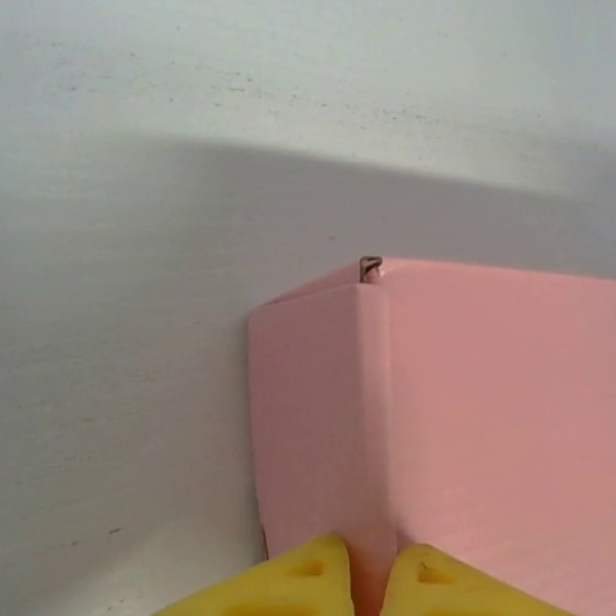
How far should you strafe to line up with the paper box at column 545, row 446? Answer: Right 0.032 metres
From the fingertips, how far forward (along the gripper axis) is the paper box at column 545, row 446? Answer: 0.030 metres
